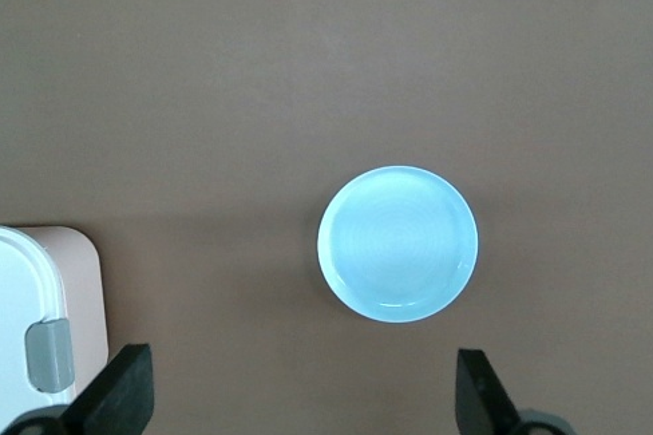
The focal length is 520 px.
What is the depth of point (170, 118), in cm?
60.0
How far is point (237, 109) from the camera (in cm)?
60.0
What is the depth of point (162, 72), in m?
0.596
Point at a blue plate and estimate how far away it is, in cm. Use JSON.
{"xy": [398, 230], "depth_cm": 60.7}
